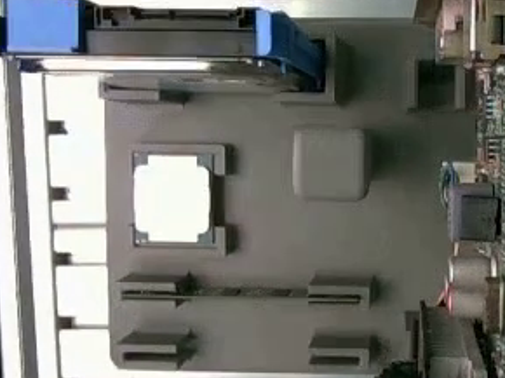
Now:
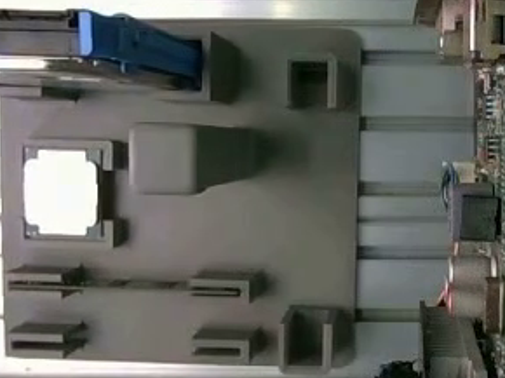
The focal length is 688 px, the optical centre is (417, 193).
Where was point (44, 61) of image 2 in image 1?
[207, 63]
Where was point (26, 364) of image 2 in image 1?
[131, 376]
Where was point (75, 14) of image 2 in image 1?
[249, 13]
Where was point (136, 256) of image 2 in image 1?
[247, 263]
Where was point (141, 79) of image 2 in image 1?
[282, 80]
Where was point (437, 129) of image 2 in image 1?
out of view
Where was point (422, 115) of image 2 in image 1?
out of view
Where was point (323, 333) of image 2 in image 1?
hidden
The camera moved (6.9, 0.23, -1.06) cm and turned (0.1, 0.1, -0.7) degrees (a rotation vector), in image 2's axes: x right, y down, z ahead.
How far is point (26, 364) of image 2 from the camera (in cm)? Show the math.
Same point in image 1: (131, 376)
Lens distortion: small
With the camera's turn undone = (131, 376) rotated by (-0.1, -0.1, 0.7) degrees = (127, 374)
Disparity in x = 127 − 26 = 101 px
Pixels from centre = 127 − 417 = -290 px
Depth = (focal length × move right − pixels from centre × move ahead) ÷ disparity = (688 × 6.9 − (-290) × (-1.06)) ÷ 101 = (4747.2 − 307.4) ÷ 101 = 4439.8 ÷ 101 = 44.0 cm
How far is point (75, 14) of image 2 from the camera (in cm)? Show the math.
Same point in image 1: (249, 13)
Lens distortion: small
With the camera's turn undone = (249, 13) rotated by (-0.1, -0.1, 0.7) degrees = (250, 12)
Disparity in x = 250 − 75 = 175 px
Pixels from centre = 250 − 417 = -167 px
Depth = (focal length × move right − pixels from centre × move ahead) ÷ disparity = (688 × 6.9 − (-167) × (-1.06)) ÷ 175 = (4747.2 − 177.02) ÷ 175 = 4570.18 ÷ 175 = 26.1 cm
